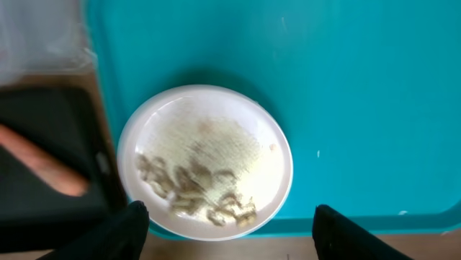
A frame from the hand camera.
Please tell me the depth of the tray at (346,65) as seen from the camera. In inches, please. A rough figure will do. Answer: 9
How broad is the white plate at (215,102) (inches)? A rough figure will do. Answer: 7
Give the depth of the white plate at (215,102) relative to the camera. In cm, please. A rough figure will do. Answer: 24
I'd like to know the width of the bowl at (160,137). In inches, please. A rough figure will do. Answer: 8
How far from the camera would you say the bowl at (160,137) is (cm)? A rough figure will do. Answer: 26
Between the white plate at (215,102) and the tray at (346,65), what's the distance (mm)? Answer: 136
